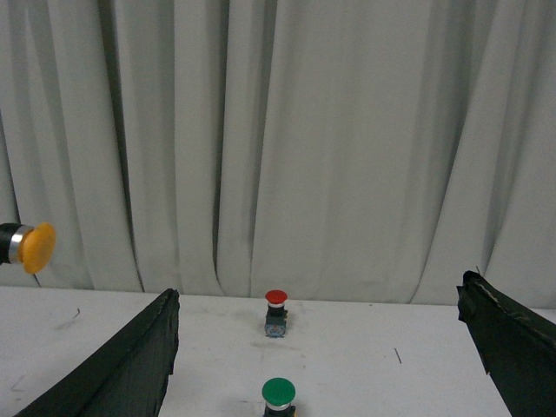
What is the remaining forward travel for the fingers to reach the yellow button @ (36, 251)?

168 mm

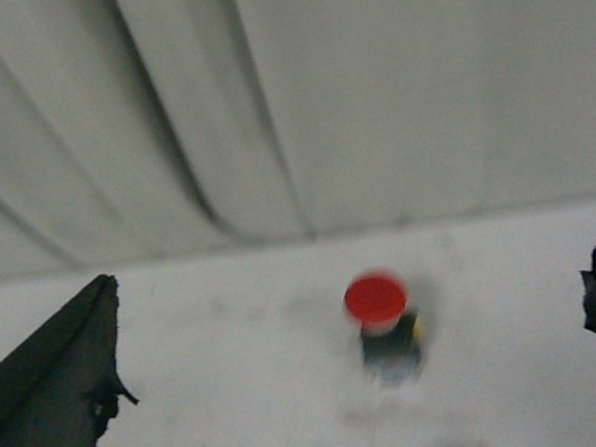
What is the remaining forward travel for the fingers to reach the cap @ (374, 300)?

181 mm

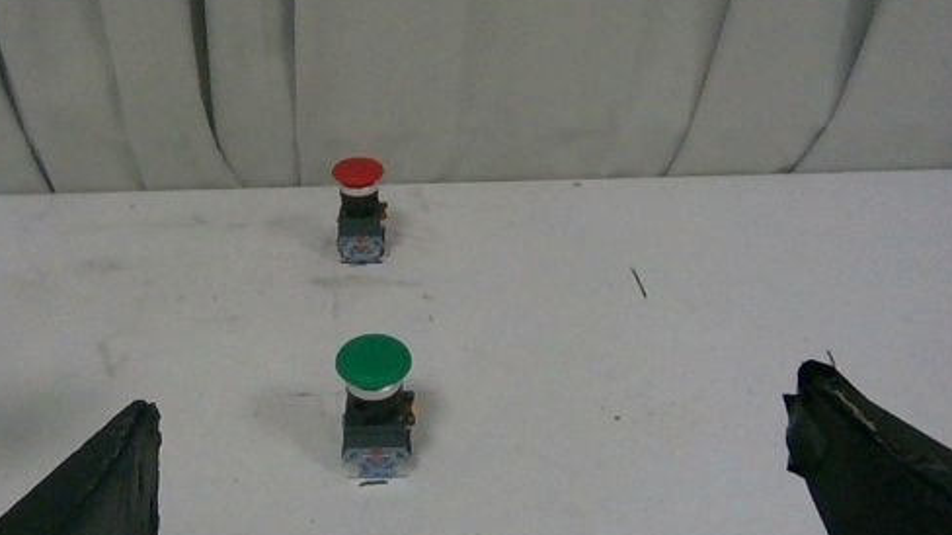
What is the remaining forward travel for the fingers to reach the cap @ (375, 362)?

227 mm

